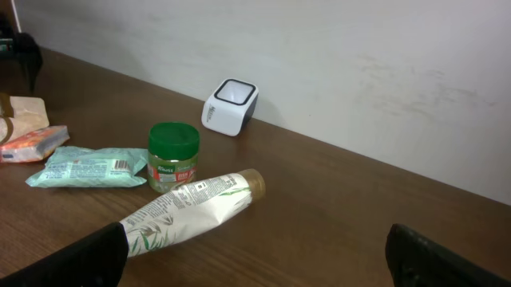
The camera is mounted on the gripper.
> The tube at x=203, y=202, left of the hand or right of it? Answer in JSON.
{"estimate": "left"}
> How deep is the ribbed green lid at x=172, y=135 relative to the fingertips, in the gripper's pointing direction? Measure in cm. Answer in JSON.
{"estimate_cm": 23.6}
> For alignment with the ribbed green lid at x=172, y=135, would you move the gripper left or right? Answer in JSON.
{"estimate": "left"}
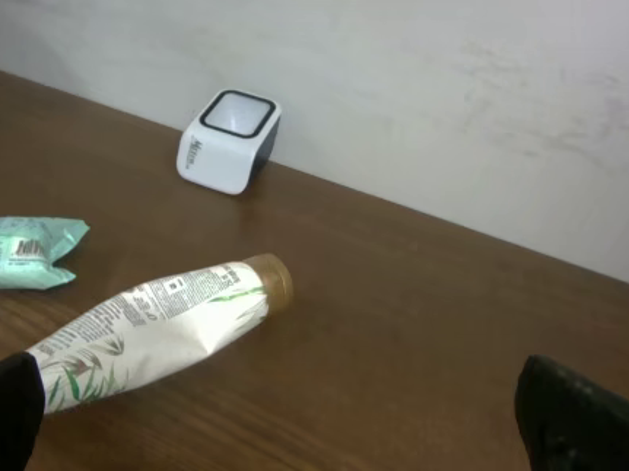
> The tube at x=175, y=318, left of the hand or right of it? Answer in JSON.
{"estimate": "left"}
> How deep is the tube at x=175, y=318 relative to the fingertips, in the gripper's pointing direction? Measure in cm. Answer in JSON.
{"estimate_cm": 17.4}
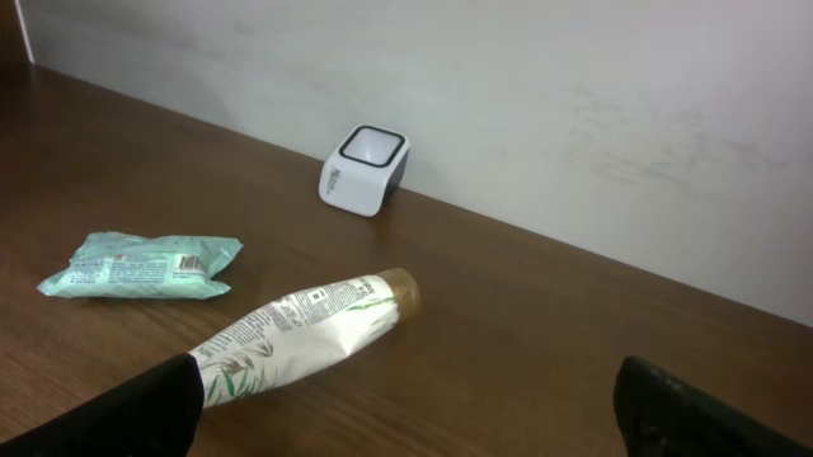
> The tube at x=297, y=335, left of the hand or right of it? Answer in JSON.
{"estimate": "left"}
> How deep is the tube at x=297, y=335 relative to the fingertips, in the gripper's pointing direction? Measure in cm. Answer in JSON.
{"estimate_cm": 16.0}
